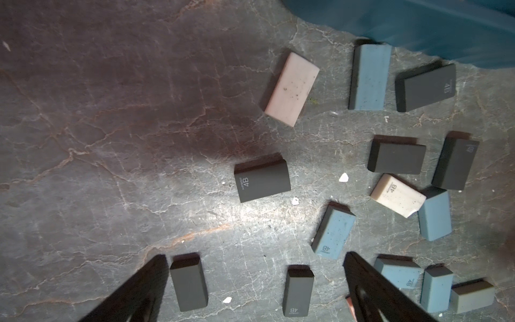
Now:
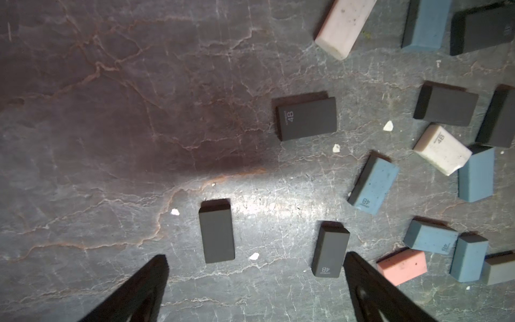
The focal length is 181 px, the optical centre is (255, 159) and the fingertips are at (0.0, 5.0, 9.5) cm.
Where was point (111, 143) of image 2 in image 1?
[88, 214]
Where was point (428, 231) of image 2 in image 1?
[391, 270]
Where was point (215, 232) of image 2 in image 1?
[187, 285]
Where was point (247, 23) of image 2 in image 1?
[201, 103]
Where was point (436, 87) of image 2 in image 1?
[383, 143]
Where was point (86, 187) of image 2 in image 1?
[69, 252]
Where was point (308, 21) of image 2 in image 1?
[257, 95]
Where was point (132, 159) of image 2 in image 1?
[108, 226]
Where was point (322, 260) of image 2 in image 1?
[289, 302]
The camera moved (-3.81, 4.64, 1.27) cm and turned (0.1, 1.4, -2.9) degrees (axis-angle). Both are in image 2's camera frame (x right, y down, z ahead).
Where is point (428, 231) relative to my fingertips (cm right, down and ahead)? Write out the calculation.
Match in image 1: (391, 270)
Lens distortion: small
Corrected for the turn = (391, 270) rotated by (-0.1, -1.4, 2.9) degrees = (379, 275)
Parallax in x = 379 - 428 = -49 px
Pixels from centre = 379 - 255 = 124 px
Depth = (focal length · move right - pixels from centre · move ahead) / parallax = (181 · (-3.81) - 124 · 1.27) / (-49) = (-689.61 - 157.48) / (-49) = -847.09 / (-49) = 17.3 cm
Right of the camera ≈ 16.6 cm
Down from the camera ≈ 6.5 cm
Offset = (right, down, depth) - fingertips = (16.6, 6.5, 17.3) - (0.0, 5.0, 9.5) = (16.6, 1.5, 7.8) cm
Is that point where the fingertips would close? no
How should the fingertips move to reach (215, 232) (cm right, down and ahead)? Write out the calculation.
Match in image 1: (187, 285)
Lens distortion: small, but non-square pixels can throw off triangulation
Estimated depth ≈ 14.6 cm
Right of the camera ≈ -3.2 cm
Down from the camera ≈ 5.5 cm
Offset = (right, down, depth) - fingertips = (-3.2, 5.5, 14.6) - (0.0, 5.0, 9.5) = (-3.2, 0.5, 5.1) cm
Is that point where the fingertips would close? no
